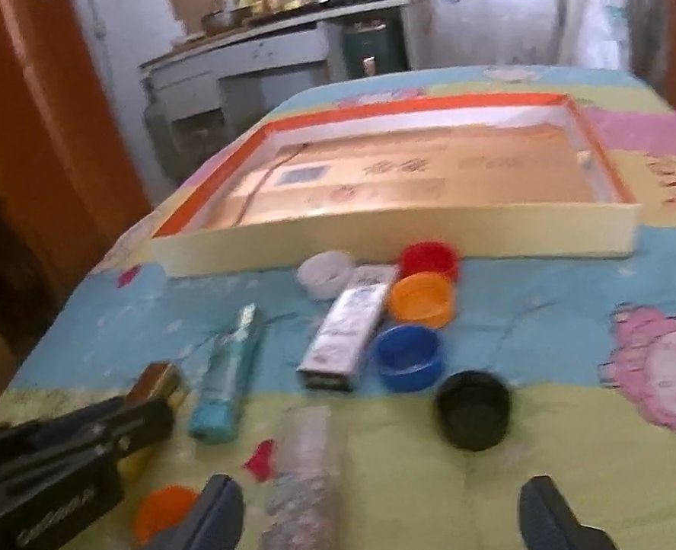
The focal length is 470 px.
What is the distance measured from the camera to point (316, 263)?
263mm

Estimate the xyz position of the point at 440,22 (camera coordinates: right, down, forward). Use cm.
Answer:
(41.7, -115.2, 186.1)

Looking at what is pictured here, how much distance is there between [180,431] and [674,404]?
21.5 cm

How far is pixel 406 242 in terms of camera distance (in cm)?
25.6

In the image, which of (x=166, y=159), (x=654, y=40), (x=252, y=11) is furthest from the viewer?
(x=166, y=159)

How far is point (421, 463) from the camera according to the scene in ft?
0.517

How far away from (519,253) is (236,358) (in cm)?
15.6

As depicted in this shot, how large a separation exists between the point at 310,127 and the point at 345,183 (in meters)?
0.145

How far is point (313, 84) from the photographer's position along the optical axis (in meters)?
2.045

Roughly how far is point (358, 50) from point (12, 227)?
170.5 cm

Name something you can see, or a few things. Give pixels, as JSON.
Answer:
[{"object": "clear glitter tube", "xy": [299, 522]}]

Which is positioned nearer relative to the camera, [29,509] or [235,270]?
[29,509]

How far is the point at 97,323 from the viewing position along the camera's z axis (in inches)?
11.65

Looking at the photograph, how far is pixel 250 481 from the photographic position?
0.555 feet

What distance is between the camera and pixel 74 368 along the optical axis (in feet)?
0.857

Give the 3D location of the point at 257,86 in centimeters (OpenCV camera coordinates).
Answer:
(-39.3, -90.9, 210.7)

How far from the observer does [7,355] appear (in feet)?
0.975

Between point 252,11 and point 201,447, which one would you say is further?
point 252,11
